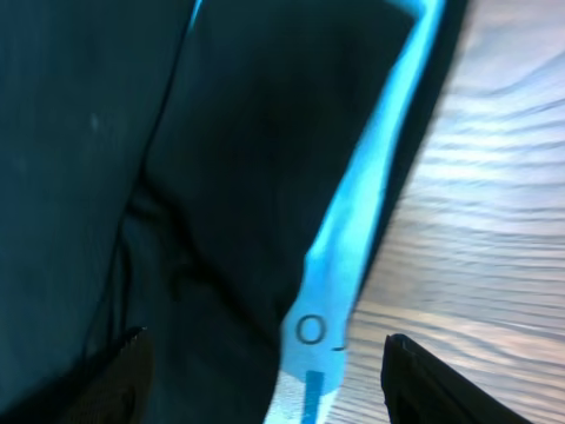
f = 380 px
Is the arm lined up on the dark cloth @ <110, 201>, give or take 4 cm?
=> no
